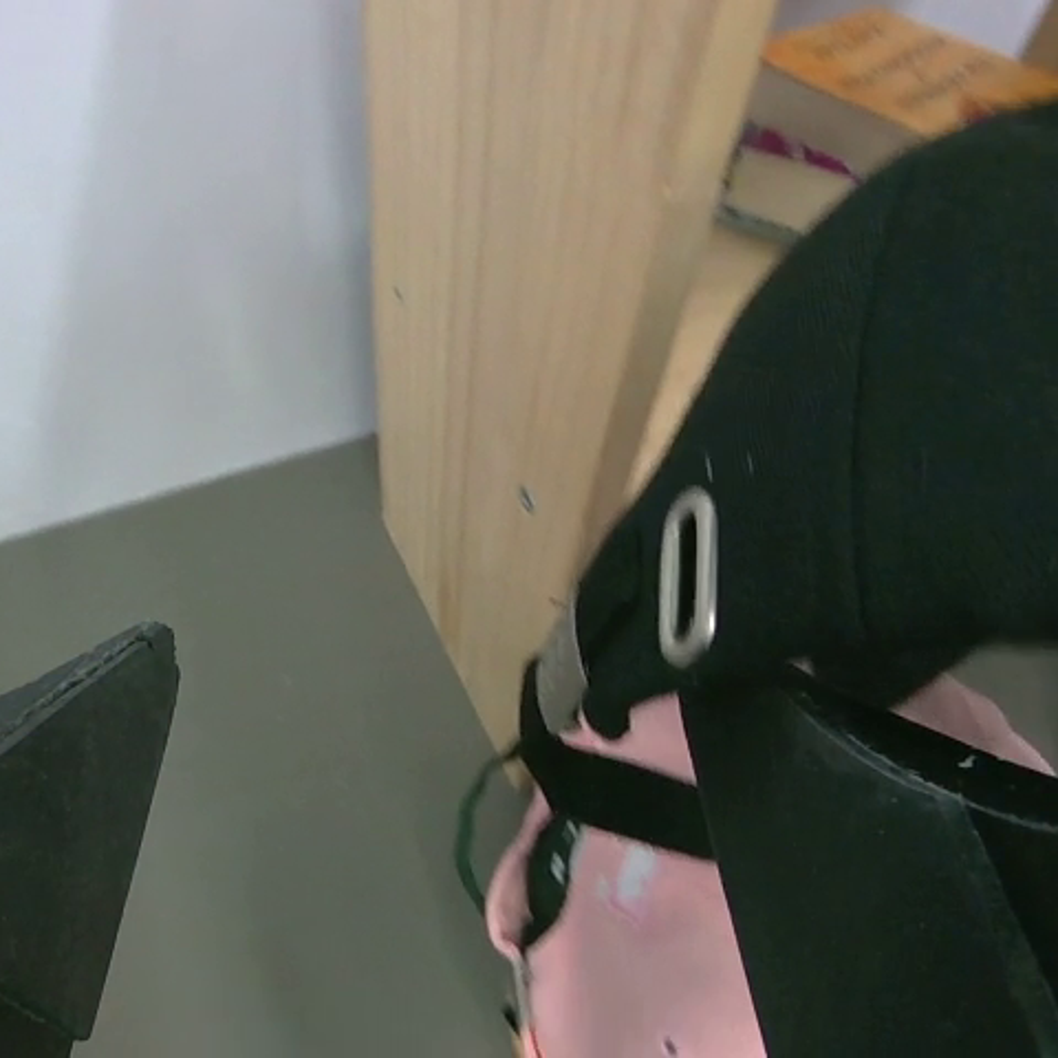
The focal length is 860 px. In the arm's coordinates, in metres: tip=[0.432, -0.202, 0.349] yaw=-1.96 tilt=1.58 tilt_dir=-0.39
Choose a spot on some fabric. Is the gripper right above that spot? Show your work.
Fabric: at (633, 970)
Going straight down, the gripper lands at: (422, 1028)
Offset right in the picture ≈ 0.053 m
Offset up in the picture ≈ -0.026 m (as if seen from straight overhead; perspective puts the point's pixel above the landing spot)
Picture right, in the arm's axes = (cos(yaw), sin(yaw)) = (cos(-1.96), sin(-1.96)) = (-0.379, -0.925)
Picture up, in the arm's axes = (-sin(yaw), cos(yaw)) = (0.925, -0.379)
Move = offset right * picture right + offset up * picture up = 0.053 * (-0.379, -0.925) + (-0.026) * (0.925, -0.379) = (-0.044, -0.039) m
Target = tip + move = (0.432, -0.202) + (-0.044, -0.039) = (0.388, -0.241) m
Distance to move = sqrt((-0.044)^2 + (-0.039)^2) = 0.059 m
Lined up (within 0.02 m)? 0.059 >= 0.02, so no
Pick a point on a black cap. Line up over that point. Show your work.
Black cap: at (893, 439)
Going straight down, the gripper lands at: (422, 1028)
Offset right in the picture ≈ 0.043 m
Offset up in the picture ≈ -0.024 m (as if seen from straight overhead; perspective puts the point's pixel above the landing spot)
Picture right, in the arm's axes = (cos(yaw), sin(yaw)) = (cos(-1.96), sin(-1.96)) = (-0.379, -0.925)
Picture up, in the arm's axes = (-sin(yaw), cos(yaw)) = (0.925, -0.379)
Move = offset right * picture right + offset up * picture up = 0.043 * (-0.379, -0.925) + (-0.024) * (0.925, -0.379) = (-0.038, -0.031) m
Target = tip + move = (0.432, -0.202) + (-0.038, -0.031) = (0.394, -0.233) m
Distance to move = sqrt((-0.038)^2 + (-0.031)^2) = 0.049 m
Lined up before the move (within 0.02 m)? 0.049 >= 0.02, so no
